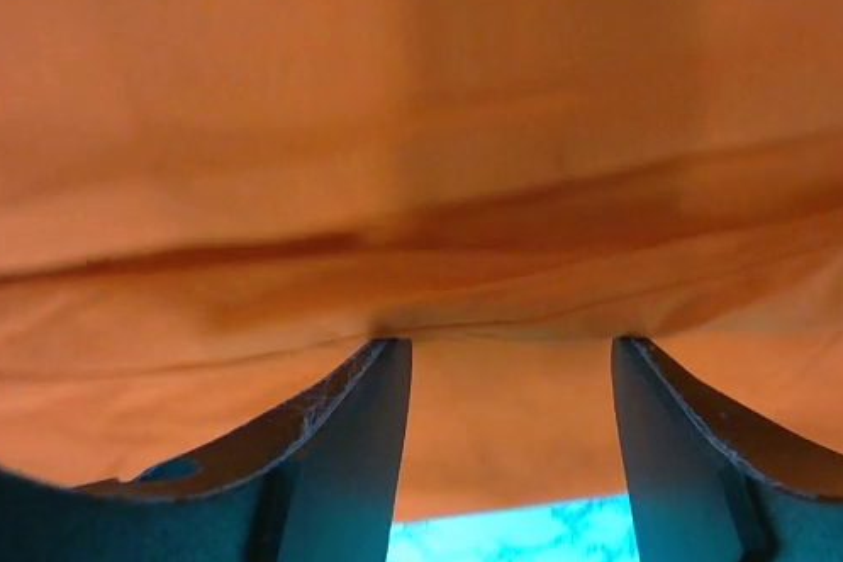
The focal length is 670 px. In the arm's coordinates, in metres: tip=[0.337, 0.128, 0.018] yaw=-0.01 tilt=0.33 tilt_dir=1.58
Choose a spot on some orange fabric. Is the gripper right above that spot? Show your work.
Orange fabric: at (721, 97)
Spot straight below the gripper: (509, 324)
Offset right in the picture ≈ 0.042 m
Offset up in the picture ≈ 0.053 m
Picture right, in the arm's axes = (cos(yaw), sin(yaw)) = (cos(-0.01), sin(-0.01)) = (1.000, -0.010)
Picture up, in the arm's axes = (-sin(yaw), cos(yaw)) = (0.010, 1.000)
Move = offset right × picture right + offset up × picture up = 0.042 × (1.000, -0.010) + 0.053 × (0.010, 1.000) = (0.043, 0.053) m
New position = tip + move = (0.337, 0.128) + (0.043, 0.053) = (0.380, 0.181) m
Length of the move = √(0.043² + 0.053²) = 0.068 m
Lined up (within 0.02 m)? 0.068 ≥ 0.02, so no
